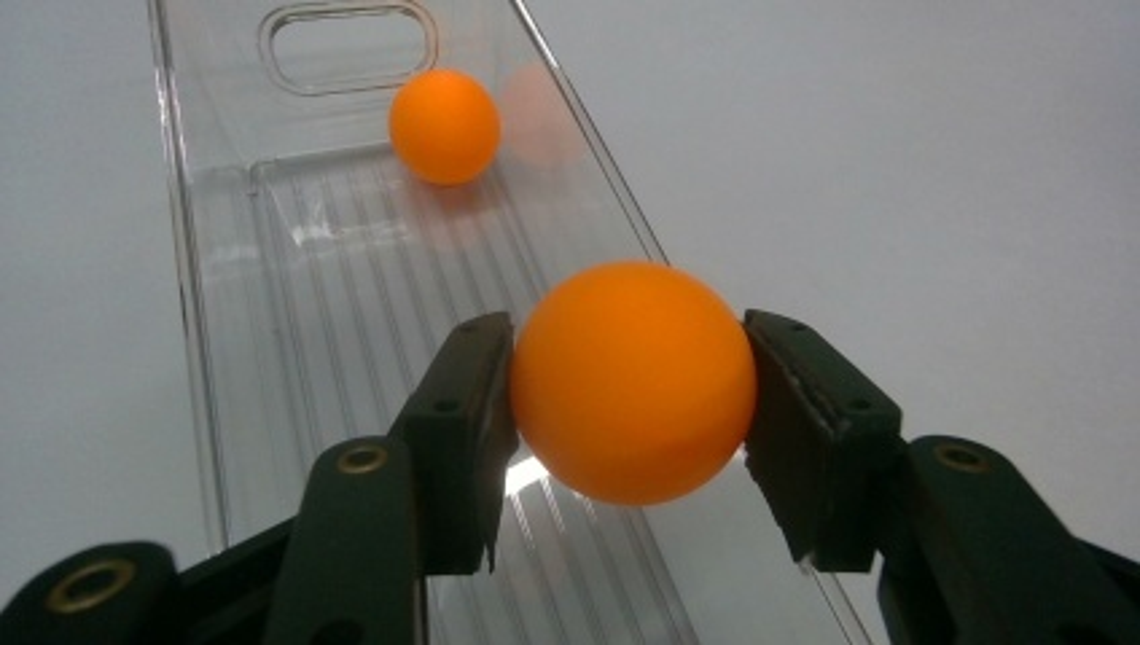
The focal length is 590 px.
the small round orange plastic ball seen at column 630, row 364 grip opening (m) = 0.04
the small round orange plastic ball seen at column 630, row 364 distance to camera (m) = 0.08
